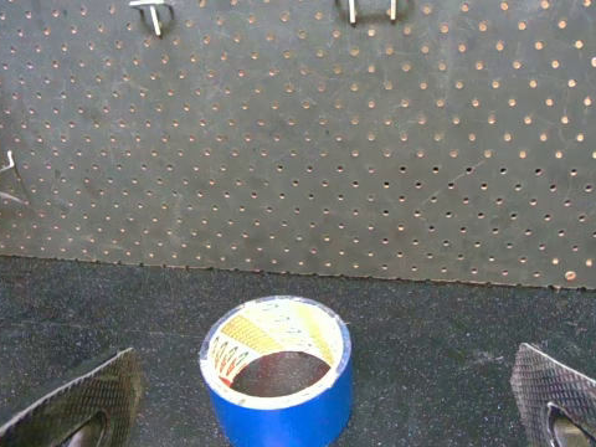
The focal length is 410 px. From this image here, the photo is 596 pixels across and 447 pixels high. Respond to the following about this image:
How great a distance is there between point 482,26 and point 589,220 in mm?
171

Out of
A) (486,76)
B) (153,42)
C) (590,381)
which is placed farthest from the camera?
(153,42)

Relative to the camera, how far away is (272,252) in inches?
15.11

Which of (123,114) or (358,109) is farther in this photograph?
(123,114)

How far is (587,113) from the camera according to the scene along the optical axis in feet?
0.902

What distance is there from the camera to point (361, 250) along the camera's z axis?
14.18 inches

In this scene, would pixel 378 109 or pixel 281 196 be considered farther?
pixel 281 196

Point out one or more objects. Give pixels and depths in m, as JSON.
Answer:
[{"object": "tape roll", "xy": [279, 371], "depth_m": 0.291}]

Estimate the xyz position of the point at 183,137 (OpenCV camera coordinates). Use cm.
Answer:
(-9.8, -7.4, 35.9)

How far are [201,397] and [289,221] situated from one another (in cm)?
15.9

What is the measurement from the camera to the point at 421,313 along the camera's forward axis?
0.325 meters

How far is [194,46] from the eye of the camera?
32.7cm

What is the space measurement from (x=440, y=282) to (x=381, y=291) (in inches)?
2.10

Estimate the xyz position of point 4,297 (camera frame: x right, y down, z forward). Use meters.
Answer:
(-0.276, 0.070, 0.402)

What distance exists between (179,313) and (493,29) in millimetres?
328

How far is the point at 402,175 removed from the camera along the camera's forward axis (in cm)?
32.5

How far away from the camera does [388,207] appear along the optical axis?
339 mm

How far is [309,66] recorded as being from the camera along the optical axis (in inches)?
12.22
